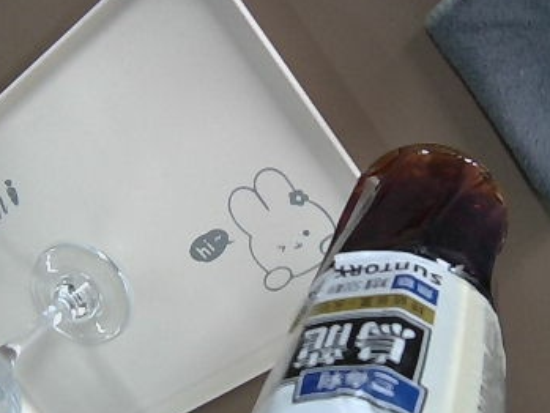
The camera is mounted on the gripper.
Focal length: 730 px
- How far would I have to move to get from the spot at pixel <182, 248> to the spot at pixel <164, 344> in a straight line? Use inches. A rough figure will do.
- about 3 inches
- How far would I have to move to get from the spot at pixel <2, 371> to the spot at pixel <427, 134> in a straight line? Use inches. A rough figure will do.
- about 9 inches
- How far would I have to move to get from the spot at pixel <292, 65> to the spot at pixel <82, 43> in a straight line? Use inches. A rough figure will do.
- about 5 inches
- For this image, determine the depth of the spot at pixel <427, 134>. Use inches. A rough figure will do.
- about 15 inches
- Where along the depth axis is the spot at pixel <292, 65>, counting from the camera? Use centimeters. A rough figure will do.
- about 38 centimeters
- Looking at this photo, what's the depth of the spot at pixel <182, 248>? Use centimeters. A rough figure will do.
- about 44 centimeters
